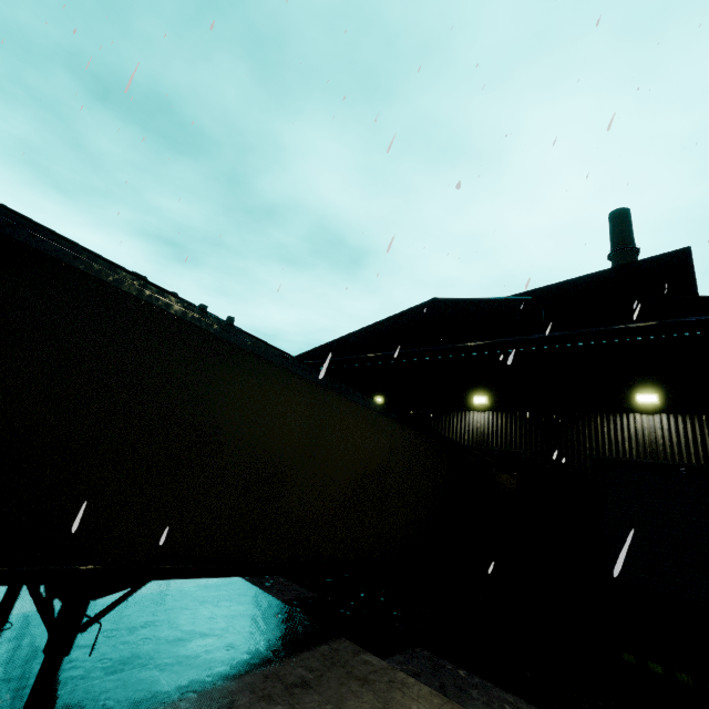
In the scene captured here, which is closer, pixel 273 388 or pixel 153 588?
pixel 273 388

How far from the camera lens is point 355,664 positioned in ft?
15.5

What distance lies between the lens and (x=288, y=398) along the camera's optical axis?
509cm

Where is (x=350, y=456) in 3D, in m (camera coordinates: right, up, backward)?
(-0.07, -1.72, -5.96)

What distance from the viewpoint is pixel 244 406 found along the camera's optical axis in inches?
179

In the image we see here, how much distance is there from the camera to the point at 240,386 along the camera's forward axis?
4.54 metres

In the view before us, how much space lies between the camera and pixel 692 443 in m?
9.70

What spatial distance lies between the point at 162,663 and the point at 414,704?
2981 mm

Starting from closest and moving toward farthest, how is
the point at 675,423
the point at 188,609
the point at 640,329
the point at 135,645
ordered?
the point at 135,645, the point at 188,609, the point at 640,329, the point at 675,423

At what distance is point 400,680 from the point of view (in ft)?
14.7

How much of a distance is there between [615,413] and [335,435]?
9953 millimetres

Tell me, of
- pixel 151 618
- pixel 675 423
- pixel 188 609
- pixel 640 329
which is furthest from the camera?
pixel 675 423

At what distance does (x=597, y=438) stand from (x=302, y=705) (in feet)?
36.2

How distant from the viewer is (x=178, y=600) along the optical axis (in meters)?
5.81

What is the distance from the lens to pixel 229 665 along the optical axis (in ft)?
14.1

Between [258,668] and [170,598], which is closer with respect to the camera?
[258,668]

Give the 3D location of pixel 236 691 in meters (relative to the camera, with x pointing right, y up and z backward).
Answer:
(-1.28, -3.67, -3.86)

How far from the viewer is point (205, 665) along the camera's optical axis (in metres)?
4.24

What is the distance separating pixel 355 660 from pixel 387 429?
3.43 meters

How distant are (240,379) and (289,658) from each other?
3.70m

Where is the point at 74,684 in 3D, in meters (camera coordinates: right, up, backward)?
(-2.87, -3.38, -3.64)

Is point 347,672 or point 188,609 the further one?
point 188,609

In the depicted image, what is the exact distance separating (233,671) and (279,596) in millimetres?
4295
